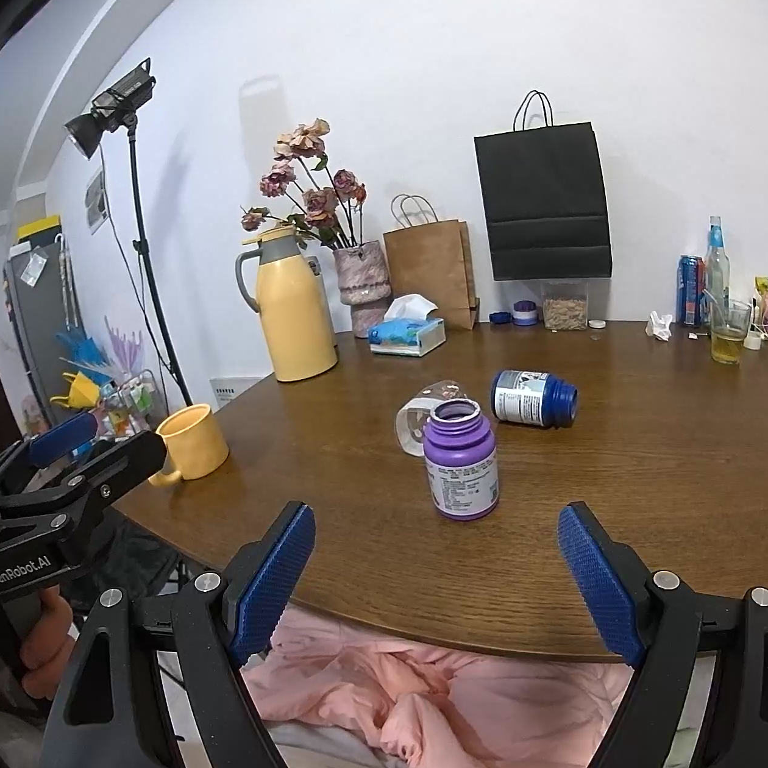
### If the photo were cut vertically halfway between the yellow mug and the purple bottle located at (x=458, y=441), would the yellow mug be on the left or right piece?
left

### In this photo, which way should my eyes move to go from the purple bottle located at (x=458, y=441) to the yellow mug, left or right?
left

